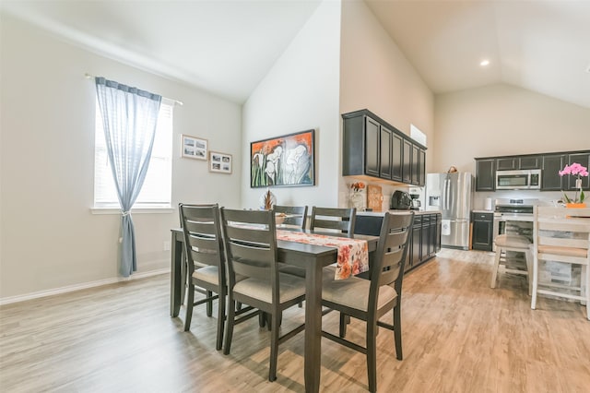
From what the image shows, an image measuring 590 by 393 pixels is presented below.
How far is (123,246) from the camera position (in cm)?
339

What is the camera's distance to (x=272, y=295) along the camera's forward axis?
1.60 m

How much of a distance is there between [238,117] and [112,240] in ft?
9.05

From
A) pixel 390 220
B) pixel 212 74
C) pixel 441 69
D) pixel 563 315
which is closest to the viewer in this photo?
pixel 390 220

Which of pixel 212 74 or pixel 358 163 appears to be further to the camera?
pixel 212 74

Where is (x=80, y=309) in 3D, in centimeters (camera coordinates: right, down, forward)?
(-202, 107, 257)

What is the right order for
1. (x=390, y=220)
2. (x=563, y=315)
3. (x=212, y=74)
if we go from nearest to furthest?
(x=390, y=220) < (x=563, y=315) < (x=212, y=74)

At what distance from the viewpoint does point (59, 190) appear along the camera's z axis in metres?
3.02

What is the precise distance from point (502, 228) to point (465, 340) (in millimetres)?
4848

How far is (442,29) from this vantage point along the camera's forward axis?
176 inches

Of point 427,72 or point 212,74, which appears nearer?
point 212,74

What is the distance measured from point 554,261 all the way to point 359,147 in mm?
2405

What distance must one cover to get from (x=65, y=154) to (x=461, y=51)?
642cm

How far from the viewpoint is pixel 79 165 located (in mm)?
3154

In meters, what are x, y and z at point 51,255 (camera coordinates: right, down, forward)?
(-2.65, 0.64, 2.96)

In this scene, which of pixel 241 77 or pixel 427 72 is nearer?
pixel 241 77

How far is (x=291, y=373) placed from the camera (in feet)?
5.42

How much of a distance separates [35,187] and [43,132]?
0.59 m

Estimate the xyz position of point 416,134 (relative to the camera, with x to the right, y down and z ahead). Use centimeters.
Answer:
(268, -138, 602)

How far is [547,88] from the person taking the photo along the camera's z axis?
5.45 meters

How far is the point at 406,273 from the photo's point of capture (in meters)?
3.78

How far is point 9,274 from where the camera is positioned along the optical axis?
272 cm

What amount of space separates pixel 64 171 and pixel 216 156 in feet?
6.56
